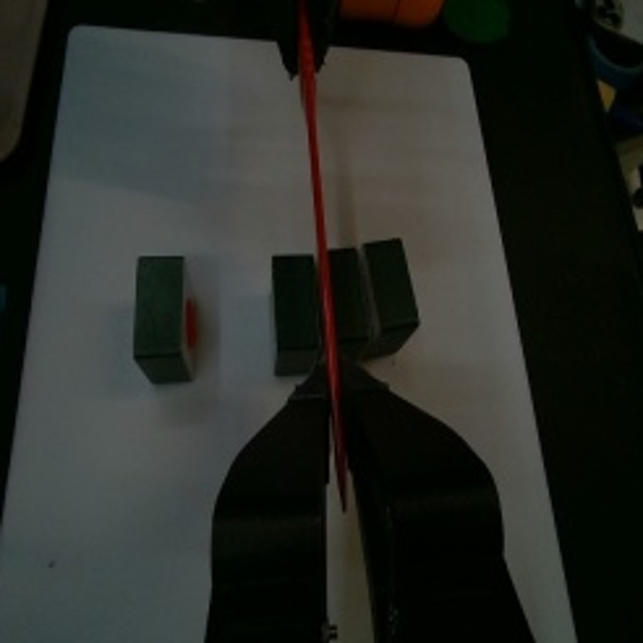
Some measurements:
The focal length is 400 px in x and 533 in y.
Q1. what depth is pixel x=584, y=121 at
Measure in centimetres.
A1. 27.4 centimetres

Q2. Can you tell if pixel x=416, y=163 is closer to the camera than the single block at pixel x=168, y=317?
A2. no

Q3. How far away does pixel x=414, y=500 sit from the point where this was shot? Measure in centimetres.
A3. 7.2 centimetres

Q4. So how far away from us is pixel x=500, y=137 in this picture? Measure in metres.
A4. 0.263 metres

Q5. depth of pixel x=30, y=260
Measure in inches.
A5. 8.1 inches

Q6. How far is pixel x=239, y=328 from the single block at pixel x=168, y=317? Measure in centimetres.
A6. 4.2 centimetres

